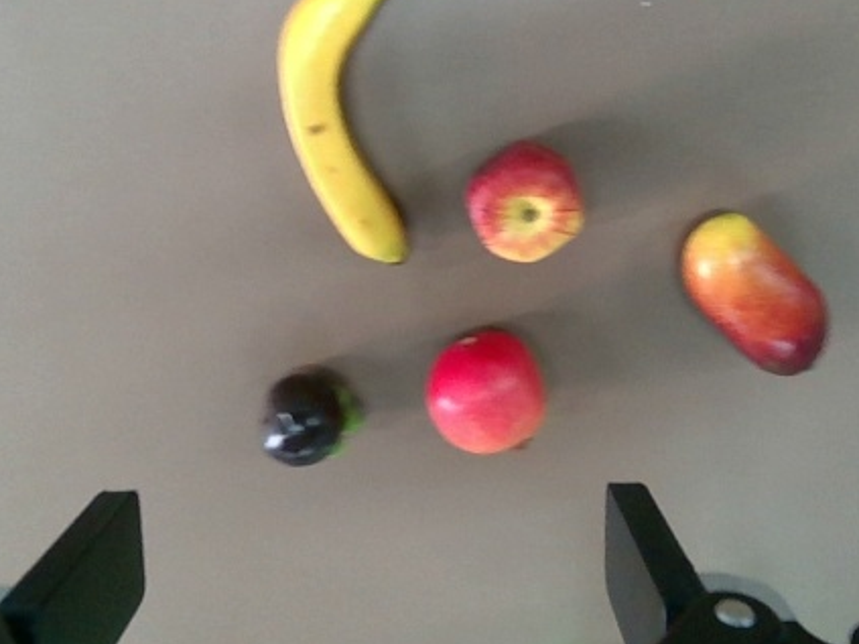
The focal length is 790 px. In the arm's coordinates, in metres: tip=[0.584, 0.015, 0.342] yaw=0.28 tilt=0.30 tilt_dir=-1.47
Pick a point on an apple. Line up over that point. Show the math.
Apple: pixel (526, 204)
Where the gripper would land: (440, 93)
Offset right in the image ≈ 0.051 m
Offset up in the image ≈ -0.051 m
Image right, in the arm's axes = (cos(yaw), sin(yaw)) = (cos(0.28), sin(0.28)) = (0.961, 0.276)
Image up, in the arm's axes = (-sin(yaw), cos(yaw)) = (-0.276, 0.961)
Move = offset right × image right + offset up × image up = 0.051 × (0.961, 0.276) + (-0.051) × (-0.276, 0.961) = (0.063, -0.035) m
Goal = tip + move = (0.584, 0.015) + (0.063, -0.035) = (0.647, -0.020) m
Length of the move = √(0.063² + (-0.035)²) = 0.072 m
Lined up before the move (within 0.02 m)? 0.072 ≥ 0.02, so no
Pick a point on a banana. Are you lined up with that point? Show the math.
Banana: pixel (329, 106)
Where the gripper would land: (440, 93)
Offset right in the image ≈ -0.065 m
Offset up in the image ≈ 0.000 m
Image right, in the arm's axes = (cos(yaw), sin(yaw)) = (cos(0.28), sin(0.28)) = (0.961, 0.276)
Image up, in the arm's axes = (-sin(yaw), cos(yaw)) = (-0.276, 0.961)
Move = offset right × image right + offset up × image up = -0.065 × (0.961, 0.276) + 0.000 × (-0.276, 0.961) = (-0.062, -0.018) m
Goal = tip + move = (0.584, 0.015) + (-0.062, -0.018) = (0.522, -0.003) m
Length of the move = √((-0.062)² + (-0.018)²) = 0.065 m
Lined up (within 0.02 m)? 0.065 ≥ 0.02, so no
